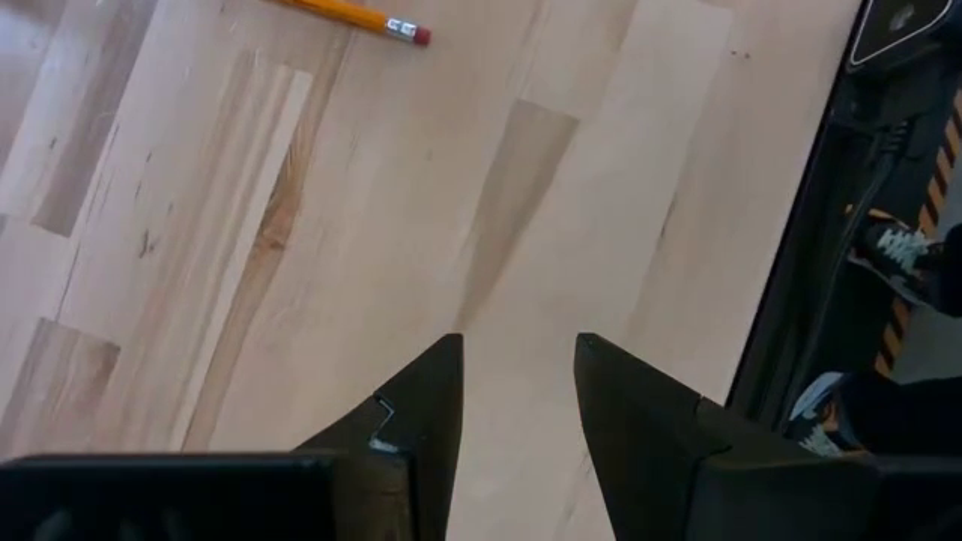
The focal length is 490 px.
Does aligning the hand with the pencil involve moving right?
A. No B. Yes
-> A
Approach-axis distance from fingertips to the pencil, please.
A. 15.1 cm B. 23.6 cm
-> A
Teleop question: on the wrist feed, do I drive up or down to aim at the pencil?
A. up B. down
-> A
